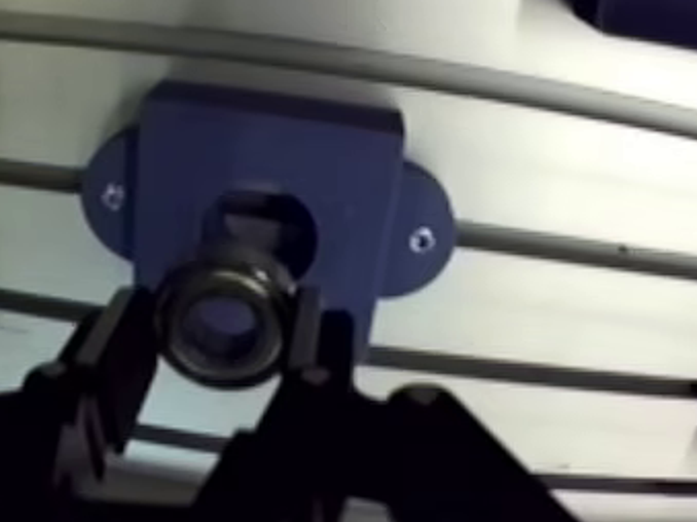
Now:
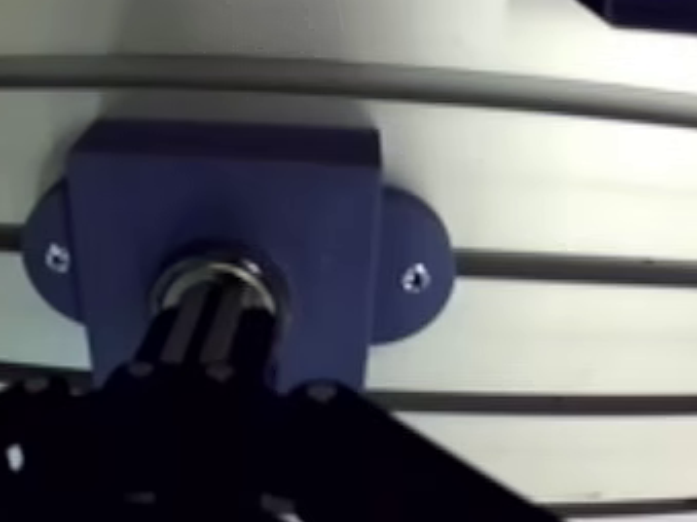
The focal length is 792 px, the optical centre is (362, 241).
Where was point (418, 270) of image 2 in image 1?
[424, 233]
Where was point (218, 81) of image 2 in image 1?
[272, 59]
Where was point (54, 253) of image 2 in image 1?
[110, 193]
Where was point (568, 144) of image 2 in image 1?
[559, 138]
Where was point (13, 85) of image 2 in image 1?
[93, 45]
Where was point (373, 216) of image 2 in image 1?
[395, 177]
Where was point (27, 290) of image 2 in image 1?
[81, 228]
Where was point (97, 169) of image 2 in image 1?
[168, 116]
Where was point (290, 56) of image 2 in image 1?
[336, 42]
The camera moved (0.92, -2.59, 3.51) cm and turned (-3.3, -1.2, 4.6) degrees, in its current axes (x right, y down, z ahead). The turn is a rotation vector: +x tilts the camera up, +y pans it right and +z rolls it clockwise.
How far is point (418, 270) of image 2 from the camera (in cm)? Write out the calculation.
In image 1: (424, 233)
Lens distortion: small
Corrected for the turn = (424, 233) rotated by (3.3, 1.2, -4.6) degrees = (438, 182)
Parallax in y = 182 - 270 = -88 px
Pixels from centre = 182 - 241 = -59 px
Depth = (focal length · move down - pixels from centre · move ahead) / parallax = (792 · (-2.59) - (-59) · 3.51) / (-88) = (-2051.28 - (-207.09)) / (-88) = -1844.19 / (-88) = 21.0 cm
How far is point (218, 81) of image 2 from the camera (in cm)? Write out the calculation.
In image 1: (272, 59)
Lens distortion: small
Corrected for the turn = (272, 59) rotated by (3.3, 1.2, -4.6) degrees = (271, 18)
Parallax in y = 18 - 81 = -63 px
Pixels from centre = 18 - 241 = -223 px
Depth = (focal length · move down - pixels from centre · move ahead) / parallax = (792 · (-2.59) - (-223) · 3.51) / (-63) = (-2051.28 - (-782.73)) / (-63) = -1268.55 / (-63) = 20.1 cm
